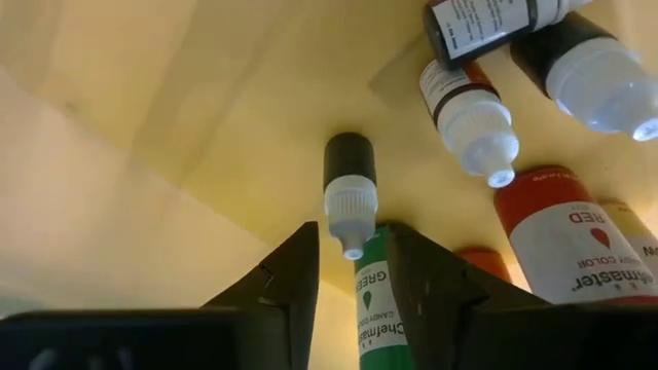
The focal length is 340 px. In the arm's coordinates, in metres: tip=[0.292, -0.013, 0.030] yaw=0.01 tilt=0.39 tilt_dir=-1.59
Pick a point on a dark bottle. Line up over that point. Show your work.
Dark bottle: pixel (348, 190)
Where the gripper would land: (359, 239)
Offset right in the picture ≈ -0.004 m
Offset up in the picture ≈ 0.015 m
Picture right, in the arm's axes = (cos(yaw), sin(yaw)) = (cos(0.01), sin(0.01)) = (1.000, 0.010)
Picture up, in the arm's axes = (-sin(yaw), cos(yaw)) = (-0.010, 1.000)
Move = offset right × picture right + offset up × picture up = -0.004 × (1.000, 0.010) + 0.015 × (-0.010, 1.000) = (-0.004, 0.015) m
New position = tip + move = (0.292, -0.013) + (-0.004, 0.015) = (0.288, 0.002) m
Distance to move = √((-0.004)² + 0.015²) = 0.016 m
Lined up before the move (within 0.02 m)? 0.016 < 0.02, so yes
